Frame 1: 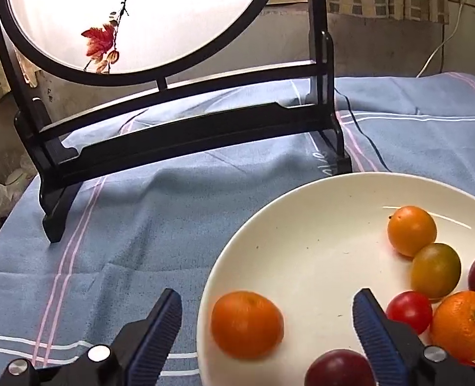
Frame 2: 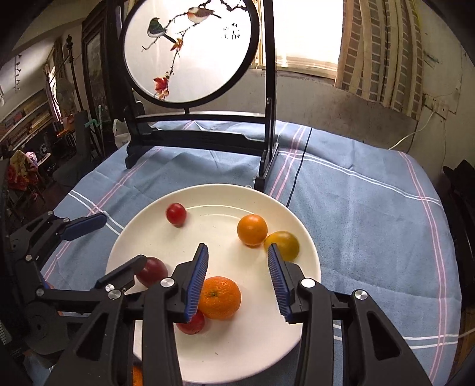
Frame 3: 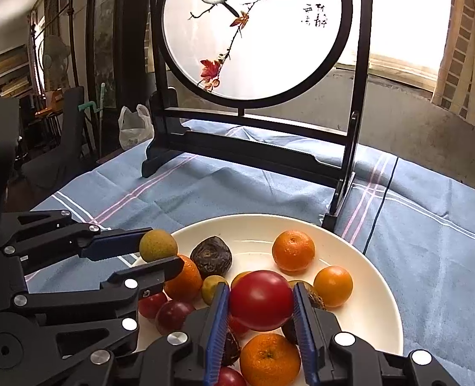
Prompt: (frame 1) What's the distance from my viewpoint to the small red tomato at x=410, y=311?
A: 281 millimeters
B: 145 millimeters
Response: B

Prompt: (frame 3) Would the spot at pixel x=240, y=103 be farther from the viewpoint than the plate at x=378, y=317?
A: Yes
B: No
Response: A

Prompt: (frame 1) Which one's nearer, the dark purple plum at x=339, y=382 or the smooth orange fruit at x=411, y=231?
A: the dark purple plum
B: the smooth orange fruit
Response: A

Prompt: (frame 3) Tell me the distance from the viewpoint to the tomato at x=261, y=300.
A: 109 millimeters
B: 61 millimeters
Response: A

